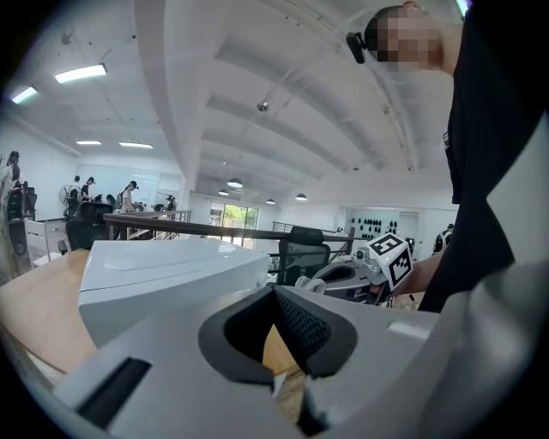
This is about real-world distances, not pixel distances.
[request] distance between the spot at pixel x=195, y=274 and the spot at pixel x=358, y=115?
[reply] About 375 centimeters
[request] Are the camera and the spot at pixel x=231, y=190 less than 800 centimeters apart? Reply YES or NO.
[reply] YES
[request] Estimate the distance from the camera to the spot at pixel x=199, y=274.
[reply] About 21 centimeters
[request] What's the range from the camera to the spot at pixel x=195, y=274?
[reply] About 21 centimeters
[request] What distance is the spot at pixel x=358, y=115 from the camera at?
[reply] About 213 centimeters
